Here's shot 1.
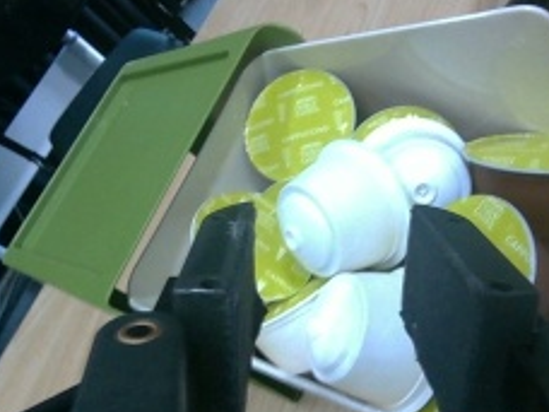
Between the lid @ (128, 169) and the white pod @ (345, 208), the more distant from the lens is the lid.
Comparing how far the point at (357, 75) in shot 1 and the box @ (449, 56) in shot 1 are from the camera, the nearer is the box @ (449, 56) in shot 1.
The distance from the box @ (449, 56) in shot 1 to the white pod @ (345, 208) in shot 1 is 2.8 inches.
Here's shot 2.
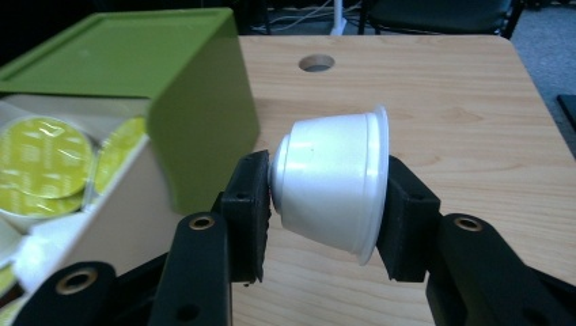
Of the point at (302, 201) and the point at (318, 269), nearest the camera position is the point at (302, 201).
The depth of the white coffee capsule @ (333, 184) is 3.3 inches.
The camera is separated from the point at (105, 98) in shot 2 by 6.9 inches.
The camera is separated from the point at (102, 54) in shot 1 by 76.7 inches.
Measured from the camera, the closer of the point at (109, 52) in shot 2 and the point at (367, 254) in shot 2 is the point at (367, 254) in shot 2.
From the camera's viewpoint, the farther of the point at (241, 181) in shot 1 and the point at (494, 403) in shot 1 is the point at (241, 181) in shot 1.
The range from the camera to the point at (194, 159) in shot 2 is 7.7 inches.
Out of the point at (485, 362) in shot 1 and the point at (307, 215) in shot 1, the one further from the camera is the point at (307, 215) in shot 1.
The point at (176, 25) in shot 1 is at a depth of 47.1 inches.
